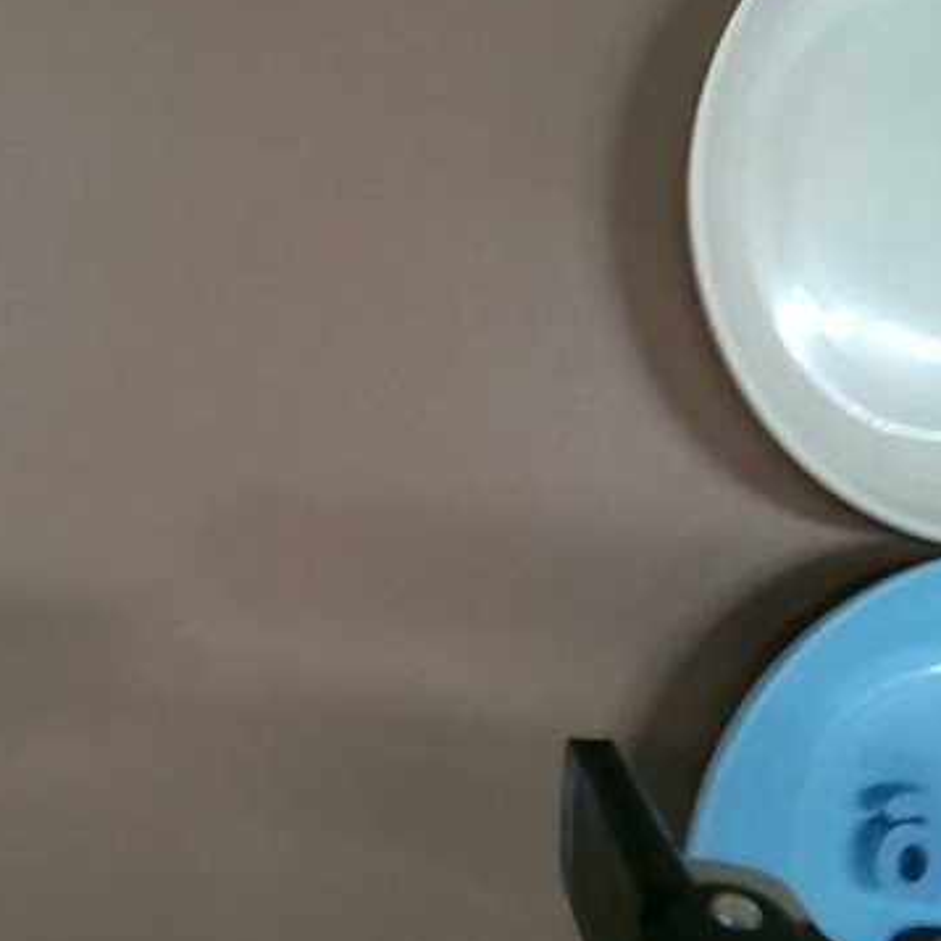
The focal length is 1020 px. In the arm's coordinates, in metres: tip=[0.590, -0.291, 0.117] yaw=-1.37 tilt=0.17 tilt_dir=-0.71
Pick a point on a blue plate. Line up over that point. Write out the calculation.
Blue plate: pixel (847, 734)
Going straight down, the gripper lands at: (235, 631)
Offset right in the image ≈ 0.179 m
Offset up in the image ≈ -0.037 m
Image right, in the arm's axes = (cos(yaw), sin(yaw)) = (cos(-1.37), sin(-1.37)) = (0.199, -0.980)
Image up, in the arm's axes = (-sin(yaw), cos(yaw)) = (0.980, 0.199)
Move = offset right · image right + offset up · image up = 0.179 · (0.199, -0.980) + (-0.037) · (0.980, 0.199) = (-0.001, -0.183) m
Target = tip + move = (0.590, -0.291) + (-0.001, -0.183) = (0.589, -0.474) m
Length of the move = √((-0.001)² + (-0.183)²) = 0.183 m
Lined up before moving (within 0.02 m)? 0.183 ≥ 0.02, so no
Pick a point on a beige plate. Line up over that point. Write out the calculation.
Beige plate: pixel (939, 193)
Going straight down, the gripper lands at: (235, 631)
Offset right in the image ≈ 0.212 m
Offset up in the image ≈ 0.123 m
Image right, in the arm's axes = (cos(yaw), sin(yaw)) = (cos(-1.37), sin(-1.37)) = (0.199, -0.980)
Image up, in the arm's axes = (-sin(yaw), cos(yaw)) = (0.980, 0.199)
Move = offset right · image right + offset up · image up = 0.212 · (0.199, -0.980) + 0.123 · (0.980, 0.199) = (0.163, -0.183) m
Target = tip + move = (0.590, -0.291) + (0.163, -0.183) = (0.753, -0.474) m
Length of the move = √(0.163² + (-0.183)²) = 0.245 m
Lined up before moving (within 0.02 m)? 0.245 ≥ 0.02, so no
